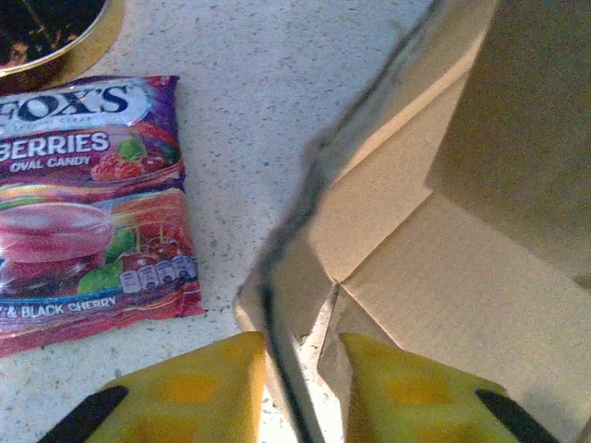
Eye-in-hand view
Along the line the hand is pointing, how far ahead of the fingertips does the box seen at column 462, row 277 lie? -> 12.3 centimetres
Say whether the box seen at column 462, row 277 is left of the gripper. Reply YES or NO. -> NO
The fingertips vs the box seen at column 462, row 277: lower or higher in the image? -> lower
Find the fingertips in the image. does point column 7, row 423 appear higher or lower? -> lower
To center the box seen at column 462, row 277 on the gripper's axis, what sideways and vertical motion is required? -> 10.4 centimetres to the right / 6.4 centimetres down
